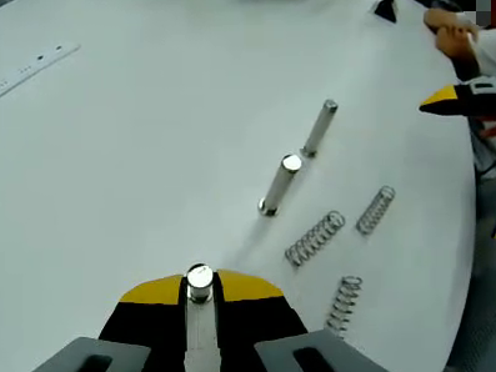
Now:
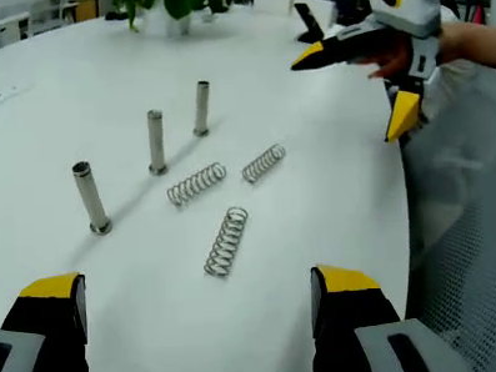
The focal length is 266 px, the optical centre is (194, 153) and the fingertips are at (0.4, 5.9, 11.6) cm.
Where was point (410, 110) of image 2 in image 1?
out of view
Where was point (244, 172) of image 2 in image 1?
[359, 223]
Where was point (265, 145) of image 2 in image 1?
[376, 184]
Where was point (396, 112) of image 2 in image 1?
out of view
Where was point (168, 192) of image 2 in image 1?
[286, 248]
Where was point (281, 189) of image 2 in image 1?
[389, 245]
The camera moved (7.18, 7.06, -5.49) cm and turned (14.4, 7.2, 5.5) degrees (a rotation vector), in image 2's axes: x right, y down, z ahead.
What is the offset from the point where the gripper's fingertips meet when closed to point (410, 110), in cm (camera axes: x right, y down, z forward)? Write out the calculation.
In image 1: out of view, so can't triangulate
Estimated depth ~ 16.1 cm
Right of the camera ~ 17.4 cm
Down from the camera ~ -3.5 cm
From the fingertips = (right, down, depth) - fingertips = (17.4, -3.5, 16.1) - (0.4, 5.9, 11.6) = (17.0, -9.4, 4.5) cm
If I closed now, would that point be between the fingertips? no
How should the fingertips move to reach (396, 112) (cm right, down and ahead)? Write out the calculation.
In image 1: out of view, so can't triangulate
Estimated depth ~ 16.9 cm
Right of the camera ~ 16.4 cm
Down from the camera ~ -3.3 cm
From the fingertips = (right, down, depth) - fingertips = (16.4, -3.3, 16.9) - (0.4, 5.9, 11.6) = (16.0, -9.2, 5.3) cm
If I closed now, would that point be between the fingertips? no
